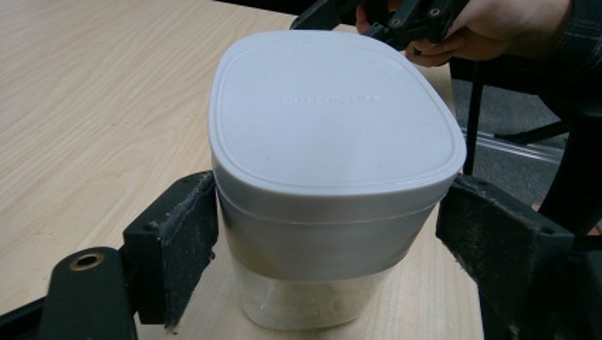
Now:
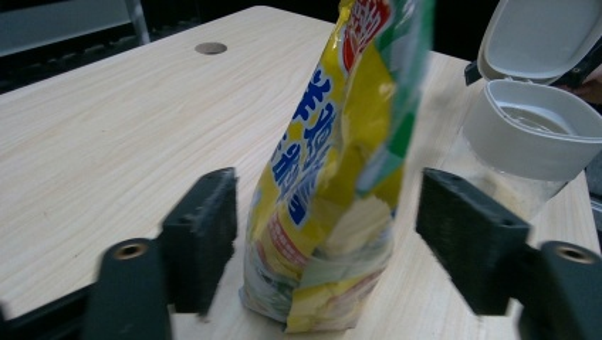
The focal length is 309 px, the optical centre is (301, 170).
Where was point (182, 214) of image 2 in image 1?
on the gripper
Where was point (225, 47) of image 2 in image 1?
out of view
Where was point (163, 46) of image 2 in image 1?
out of view
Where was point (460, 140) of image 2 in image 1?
hidden
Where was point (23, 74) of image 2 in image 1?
out of view
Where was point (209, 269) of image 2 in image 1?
on the gripper
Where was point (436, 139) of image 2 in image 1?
hidden
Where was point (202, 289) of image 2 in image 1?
on the gripper
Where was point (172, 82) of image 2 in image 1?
out of view
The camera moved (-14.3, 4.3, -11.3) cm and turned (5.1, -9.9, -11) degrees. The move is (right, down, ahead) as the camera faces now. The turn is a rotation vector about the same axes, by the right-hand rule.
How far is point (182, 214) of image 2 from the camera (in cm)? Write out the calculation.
Match in image 1: it moves with the camera, so can't triangulate
Depth ≈ 7.1 cm
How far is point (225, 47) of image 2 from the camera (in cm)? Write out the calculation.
Match in image 1: out of view, so can't triangulate
Depth ≈ 49.4 cm
